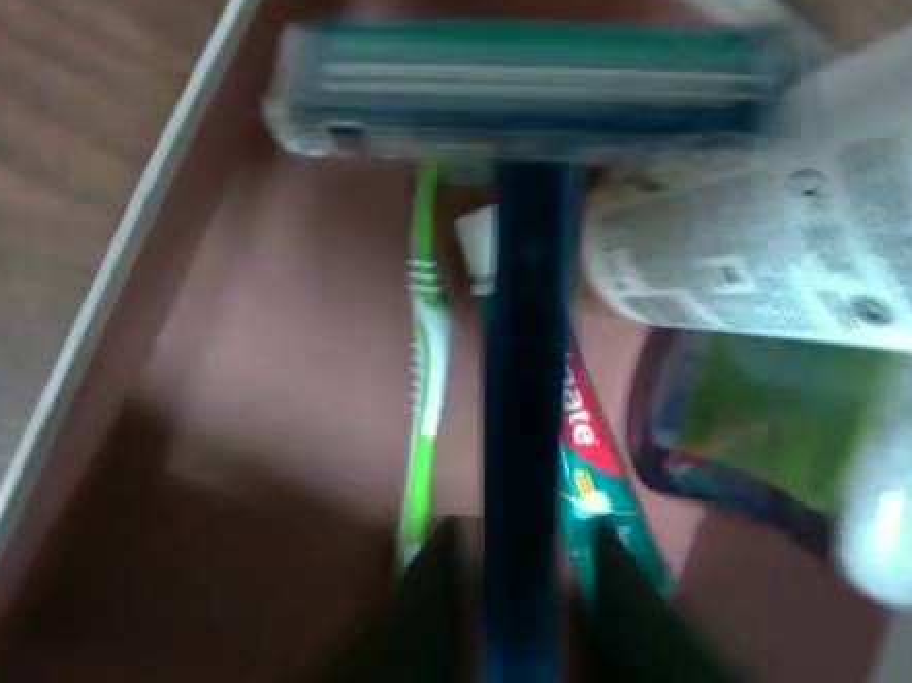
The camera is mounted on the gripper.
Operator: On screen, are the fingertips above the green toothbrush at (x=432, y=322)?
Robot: no
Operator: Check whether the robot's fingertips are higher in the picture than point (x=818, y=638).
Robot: yes
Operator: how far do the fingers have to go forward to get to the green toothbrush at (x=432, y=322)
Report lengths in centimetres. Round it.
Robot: 11 cm
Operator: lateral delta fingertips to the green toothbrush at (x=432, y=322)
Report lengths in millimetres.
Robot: 22 mm to the left
